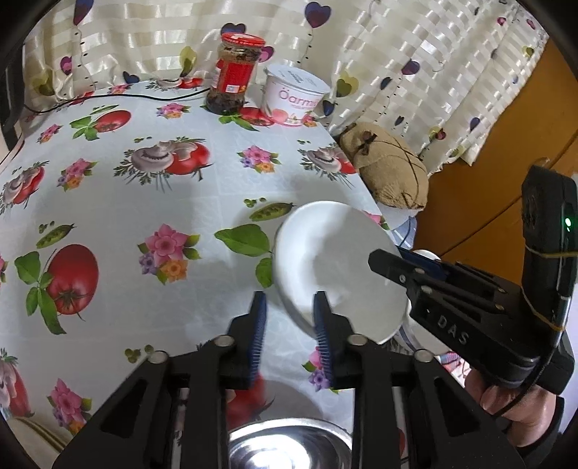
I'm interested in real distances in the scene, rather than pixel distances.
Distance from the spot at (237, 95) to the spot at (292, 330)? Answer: 12.8 inches
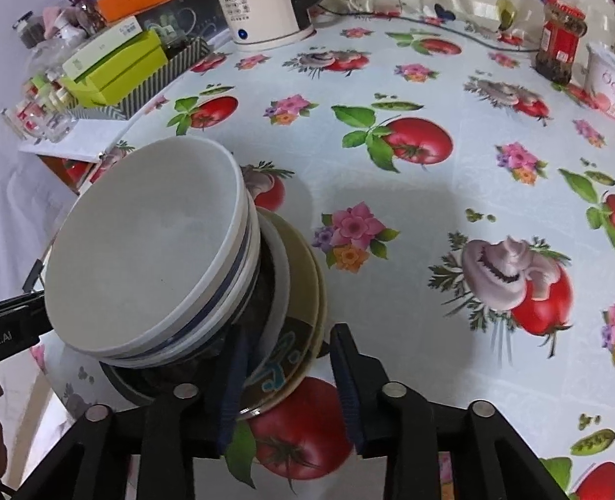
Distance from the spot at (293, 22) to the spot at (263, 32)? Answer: 2.0 inches
